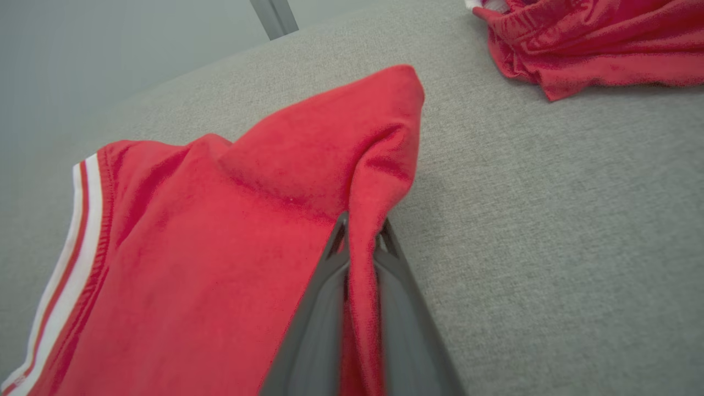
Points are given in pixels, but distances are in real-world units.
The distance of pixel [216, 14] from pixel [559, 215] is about seventy-four centimetres.
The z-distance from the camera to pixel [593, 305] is eleven centimetres.
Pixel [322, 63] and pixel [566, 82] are nineteen centimetres apart.
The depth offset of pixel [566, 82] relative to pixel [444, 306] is three centimetres.
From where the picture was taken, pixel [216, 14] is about fifty-nine centimetres away.
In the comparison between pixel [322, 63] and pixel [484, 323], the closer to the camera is pixel [484, 323].
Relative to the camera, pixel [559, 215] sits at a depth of thirteen centimetres.
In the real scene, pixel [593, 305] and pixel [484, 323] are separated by four centimetres, point to point.
